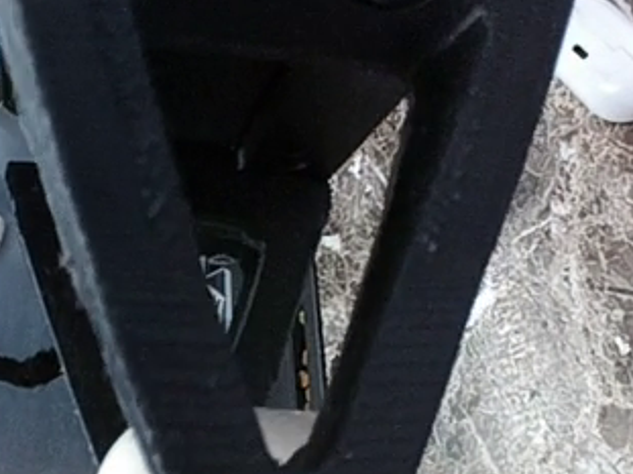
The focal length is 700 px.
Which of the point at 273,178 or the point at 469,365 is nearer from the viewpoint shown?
the point at 273,178

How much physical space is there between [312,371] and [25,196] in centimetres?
23.3

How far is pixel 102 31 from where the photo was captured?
0.05 metres

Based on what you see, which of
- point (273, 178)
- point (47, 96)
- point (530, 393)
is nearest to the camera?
point (47, 96)

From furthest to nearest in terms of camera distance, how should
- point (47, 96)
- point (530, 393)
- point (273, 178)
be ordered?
point (530, 393) → point (273, 178) → point (47, 96)

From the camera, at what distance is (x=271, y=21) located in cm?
6.5

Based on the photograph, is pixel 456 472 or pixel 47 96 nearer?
pixel 47 96

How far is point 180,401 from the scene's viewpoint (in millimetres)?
61

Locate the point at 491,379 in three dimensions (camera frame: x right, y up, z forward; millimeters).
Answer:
(70, -56, 267)

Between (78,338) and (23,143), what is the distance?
631mm

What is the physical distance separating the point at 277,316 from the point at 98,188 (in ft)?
0.24

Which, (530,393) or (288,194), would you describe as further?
(530,393)

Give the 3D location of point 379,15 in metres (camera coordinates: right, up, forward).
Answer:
(0.006, 0.021, 0.065)

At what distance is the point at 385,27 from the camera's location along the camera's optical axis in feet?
0.22

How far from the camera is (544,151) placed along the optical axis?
0.29m

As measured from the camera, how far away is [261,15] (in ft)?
0.21

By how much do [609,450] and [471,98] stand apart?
203mm

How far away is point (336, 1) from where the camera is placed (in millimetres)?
63

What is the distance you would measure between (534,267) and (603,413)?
2.61 inches

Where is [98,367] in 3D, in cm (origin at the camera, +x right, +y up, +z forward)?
(-3.6, -2.2, 11.0)

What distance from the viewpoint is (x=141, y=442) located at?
62 millimetres

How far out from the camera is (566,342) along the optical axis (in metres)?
0.25
